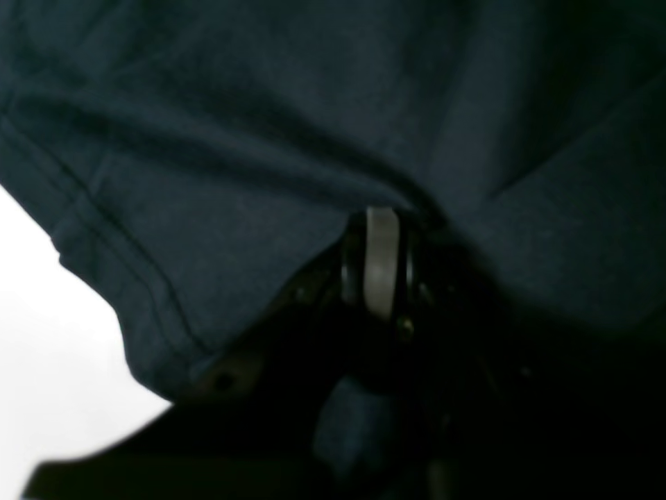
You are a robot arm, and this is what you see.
Operator: How far does the spot at (107,380) lie from the point of view of this shot? A rough figure will do.
Robot: 6 inches
Operator: What's the distance from my viewpoint to the spot at (25,296)? A rough figure will do.
Robot: 6 inches
Operator: Distance of the spot at (20,353) from the lens? A rough figure will do.
Robot: 7 inches
Operator: Checking: how far is the spot at (119,414) from my camera right now? A rough figure will do.
Robot: 6 inches
Operator: How far is the spot at (25,296) from the spot at (107,380)? A rough figure will do.
Robot: 2 inches
